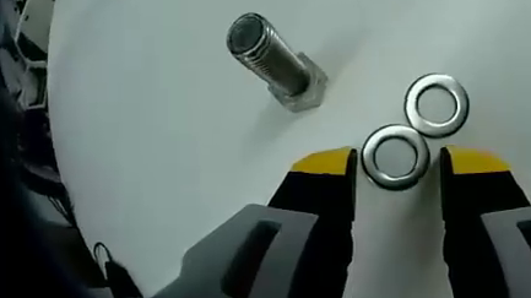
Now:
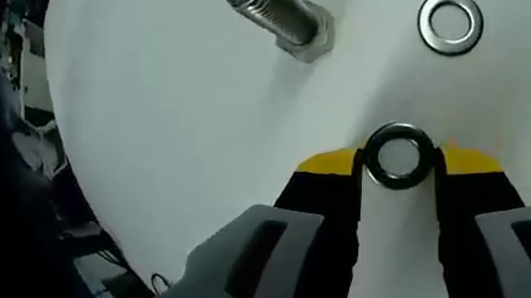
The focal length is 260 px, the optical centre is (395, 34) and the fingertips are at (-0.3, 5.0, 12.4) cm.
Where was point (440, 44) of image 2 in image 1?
[423, 125]
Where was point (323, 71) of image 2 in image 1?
[308, 122]
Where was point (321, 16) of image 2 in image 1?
[315, 74]
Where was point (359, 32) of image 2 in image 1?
[348, 96]
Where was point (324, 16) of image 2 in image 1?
[317, 74]
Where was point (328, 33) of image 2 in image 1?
[318, 91]
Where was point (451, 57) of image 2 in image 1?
[431, 137]
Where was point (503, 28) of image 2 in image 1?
[490, 112]
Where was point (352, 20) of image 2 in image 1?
[344, 83]
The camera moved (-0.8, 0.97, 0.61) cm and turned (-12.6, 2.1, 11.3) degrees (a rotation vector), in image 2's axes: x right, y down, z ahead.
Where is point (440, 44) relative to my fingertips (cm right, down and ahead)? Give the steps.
Match in image 1: (423, 125)
Lens distortion: too large to triangulate
Depth by eye: about 13.7 cm
Right of the camera = (x - centre x) * depth / focal length = (440 - 395) * 13.7 / 260 = 2.4 cm
Down from the camera = (y - centre y) * depth / focal length = (44 - 34) * 13.7 / 260 = 0.5 cm
Offset = (right, down, depth) - fingertips = (2.4, 0.5, 13.7) - (-0.3, 5.0, 12.4) = (2.7, -4.5, 1.3) cm
Between the fingers? no
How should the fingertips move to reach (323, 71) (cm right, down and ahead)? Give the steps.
Match in image 1: (308, 122)
Lens distortion: small
With the camera's turn undone = (308, 122) rotated by (12.6, -2.1, -11.3) degrees = (315, 78)
Parallax in x = 315 - 323 = -8 px, too small to triangulate
Depth by eye: about 13.5 cm
Right of the camera: about -3.9 cm
Down from the camera: about 2.0 cm
Offset = (right, down, depth) - fingertips = (-3.9, 2.0, 13.5) - (-0.3, 5.0, 12.4) = (-3.6, -3.0, 1.1) cm
Between the fingers? no
